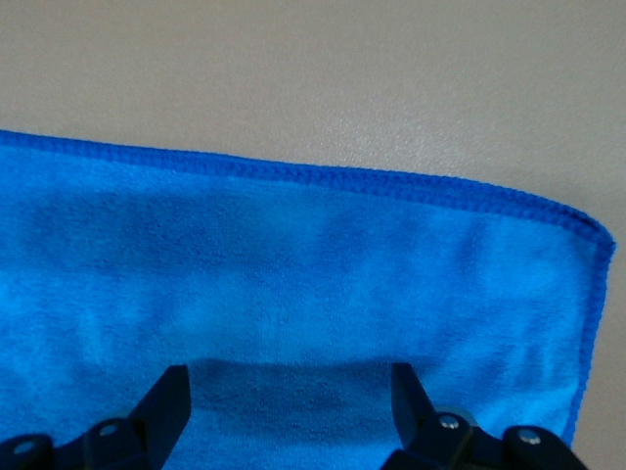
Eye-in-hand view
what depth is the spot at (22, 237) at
~14.4 centimetres
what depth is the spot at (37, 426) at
~15.4 centimetres
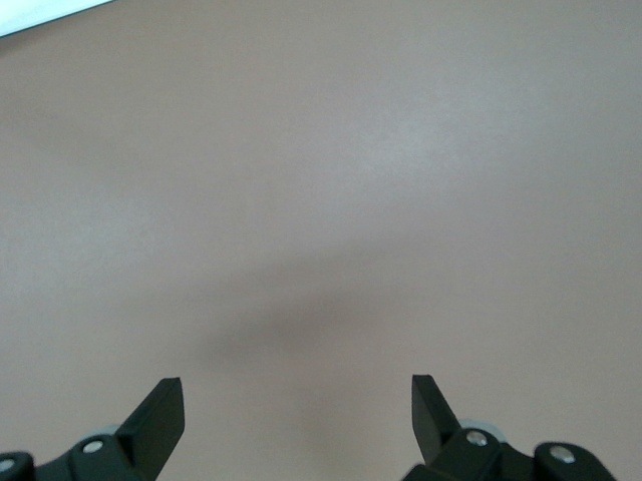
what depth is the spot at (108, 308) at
~62.8 centimetres
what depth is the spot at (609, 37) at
~56.7 centimetres
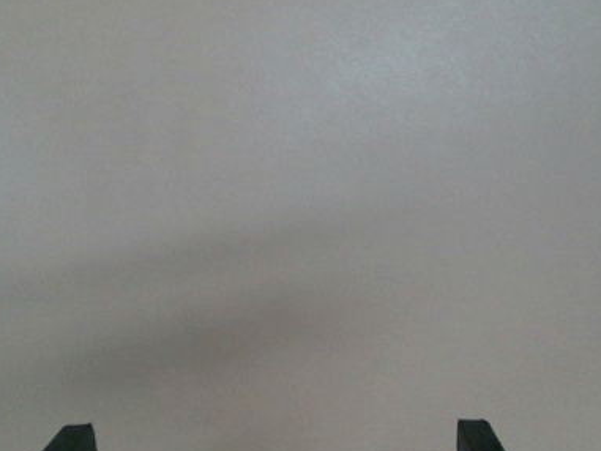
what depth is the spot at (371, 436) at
~68.4 centimetres
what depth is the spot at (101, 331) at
~68.6 centimetres
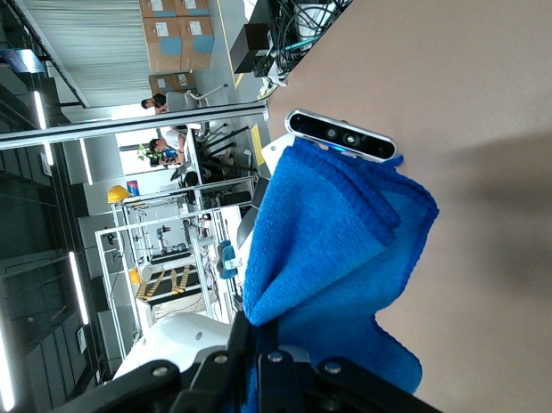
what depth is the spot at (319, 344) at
~15.9 centimetres
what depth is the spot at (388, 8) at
~57.7 centimetres
